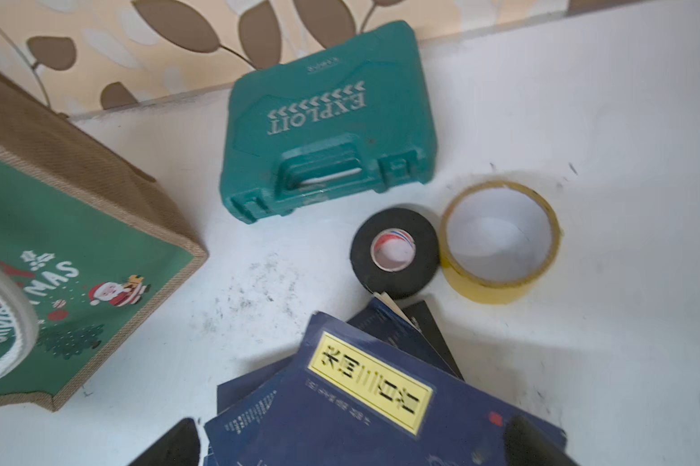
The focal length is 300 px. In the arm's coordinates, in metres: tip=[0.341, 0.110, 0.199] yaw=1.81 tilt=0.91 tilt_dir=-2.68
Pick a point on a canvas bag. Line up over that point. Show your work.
Canvas bag: at (69, 221)
Going straight down, the gripper lands at: (397, 422)
Offset right in the picture ≈ -0.277 m
Offset up in the picture ≈ 0.148 m
Picture right, in the arm's axes = (cos(yaw), sin(yaw)) = (cos(1.81), sin(1.81)) = (-0.237, 0.972)
Picture up, in the arm's axes = (-sin(yaw), cos(yaw)) = (-0.972, -0.237)
Move = offset right · picture right + offset up · picture up = -0.277 · (-0.237, 0.972) + 0.148 · (-0.972, -0.237) = (-0.078, -0.304) m
Target = tip + move = (0.341, 0.110) + (-0.078, -0.304) = (0.263, -0.194) m
Length of the move = √((-0.078)² + (-0.304)²) = 0.314 m
Lined up before moving (within 0.02 m)? 0.314 ≥ 0.02, so no
